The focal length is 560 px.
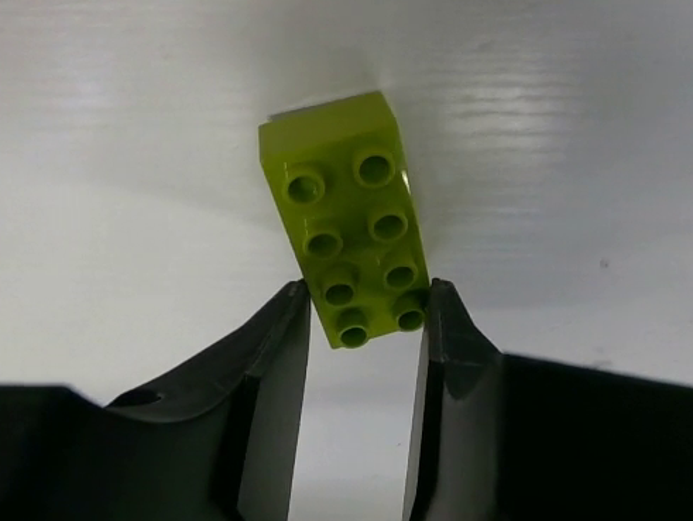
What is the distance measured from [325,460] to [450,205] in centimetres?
14.8

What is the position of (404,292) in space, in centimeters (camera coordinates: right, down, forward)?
(1.6, 0.9, 15.0)

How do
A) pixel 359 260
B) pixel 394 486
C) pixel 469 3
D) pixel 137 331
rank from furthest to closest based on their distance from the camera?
pixel 394 486 → pixel 137 331 → pixel 359 260 → pixel 469 3

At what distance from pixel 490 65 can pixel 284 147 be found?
0.053 m

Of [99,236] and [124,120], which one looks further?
[99,236]

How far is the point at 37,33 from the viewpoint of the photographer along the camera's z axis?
0.408 feet

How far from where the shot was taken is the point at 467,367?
3.52 inches

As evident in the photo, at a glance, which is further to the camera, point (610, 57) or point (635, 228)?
point (635, 228)

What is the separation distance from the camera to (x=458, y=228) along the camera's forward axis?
0.164 meters

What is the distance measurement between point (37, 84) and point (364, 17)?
0.262 ft

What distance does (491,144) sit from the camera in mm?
145

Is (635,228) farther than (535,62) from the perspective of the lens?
Yes

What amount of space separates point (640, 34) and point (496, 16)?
1.38 inches

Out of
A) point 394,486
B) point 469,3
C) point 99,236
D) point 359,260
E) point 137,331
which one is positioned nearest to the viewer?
point 469,3

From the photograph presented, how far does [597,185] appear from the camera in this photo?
0.154 metres

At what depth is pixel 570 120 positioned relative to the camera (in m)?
0.140

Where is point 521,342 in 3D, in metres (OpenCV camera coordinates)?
(0.063, 0.029, 0.200)

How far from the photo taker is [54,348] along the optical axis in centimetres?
19.8

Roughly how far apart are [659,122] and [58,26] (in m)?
0.149

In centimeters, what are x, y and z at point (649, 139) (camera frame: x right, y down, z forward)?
(8.1, -3.2, 14.4)

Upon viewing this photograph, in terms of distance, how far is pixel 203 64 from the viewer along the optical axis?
0.425ft

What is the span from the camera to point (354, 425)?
23.4cm

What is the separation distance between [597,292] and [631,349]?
0.037m
